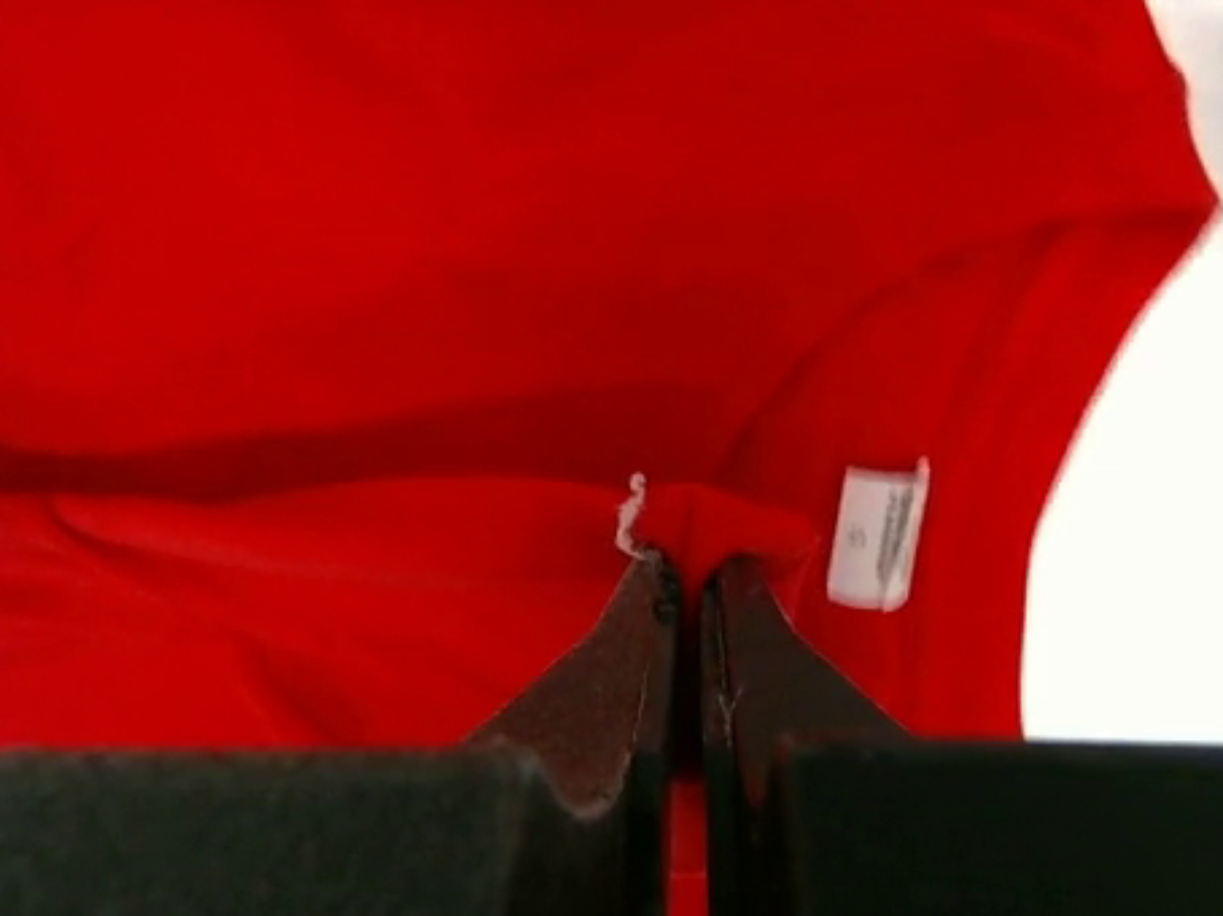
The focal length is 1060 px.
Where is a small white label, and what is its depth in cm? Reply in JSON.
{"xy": [879, 537], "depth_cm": 20.9}
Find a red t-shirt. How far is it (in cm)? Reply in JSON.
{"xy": [410, 103], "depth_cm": 20.8}
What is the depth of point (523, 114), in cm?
20.5
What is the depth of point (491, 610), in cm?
22.2
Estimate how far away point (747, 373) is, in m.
0.21
